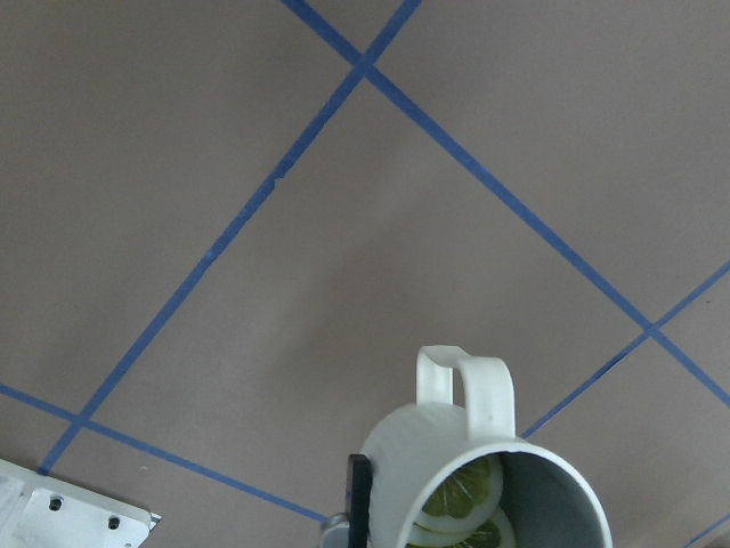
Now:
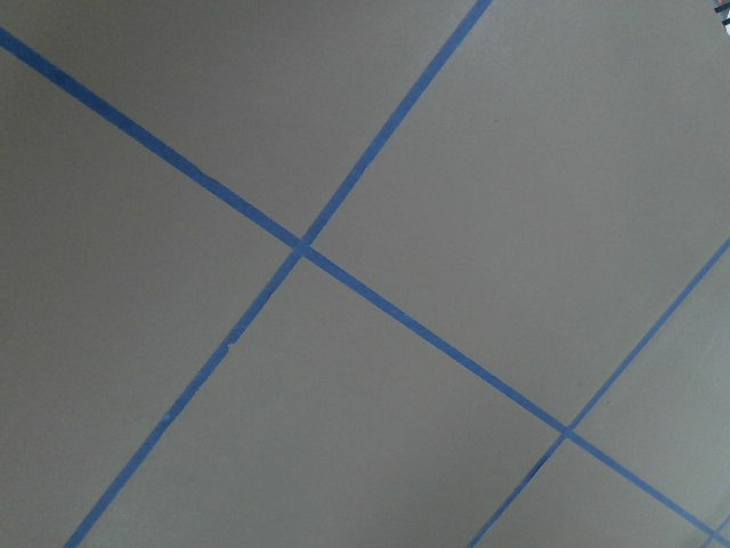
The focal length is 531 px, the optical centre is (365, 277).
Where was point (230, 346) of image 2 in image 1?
[278, 181]
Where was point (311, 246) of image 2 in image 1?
[375, 65]
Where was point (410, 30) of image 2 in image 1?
out of view
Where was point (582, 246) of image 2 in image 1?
[711, 100]
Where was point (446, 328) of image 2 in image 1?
[527, 188]
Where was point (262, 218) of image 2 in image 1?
[319, 24]
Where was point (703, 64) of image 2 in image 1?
out of view
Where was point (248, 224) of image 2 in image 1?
[302, 30]
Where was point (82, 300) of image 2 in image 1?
[118, 108]
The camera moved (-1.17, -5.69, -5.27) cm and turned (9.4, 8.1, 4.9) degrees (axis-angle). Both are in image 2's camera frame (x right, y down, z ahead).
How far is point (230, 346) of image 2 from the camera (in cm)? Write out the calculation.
Match in image 1: (278, 181)
Lens distortion: small
Without the rotation = (278, 181) rotated by (-9.4, -8.1, -4.9) degrees = (196, 279)
Shift in y = 279 - 346 = -67 px
Pixels from centre = 279 - 277 = 2 px
Depth = (focal length × move down - pixels from centre × move ahead) / shift = (531 × (-5.69) - 2 × (-5.27)) / (-67) = (-3021.39 - (-10.54)) / (-67) = -3010.85 / (-67) = 44.9 cm
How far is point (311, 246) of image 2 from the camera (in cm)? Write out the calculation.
Match in image 1: (375, 65)
Lens distortion: small
Without the rotation = (375, 65) rotated by (-9.4, -8.1, -4.9) degrees = (287, 162)
Shift in y = 162 - 246 = -84 px
Pixels from centre = 162 - 277 = -115 px
Depth = (focal length × move down - pixels from centre × move ahead) / shift = (531 × (-5.69) - (-115) × (-5.27)) / (-84) = (-3021.39 - 606.05) / (-84) = -3627.44 / (-84) = 43.2 cm
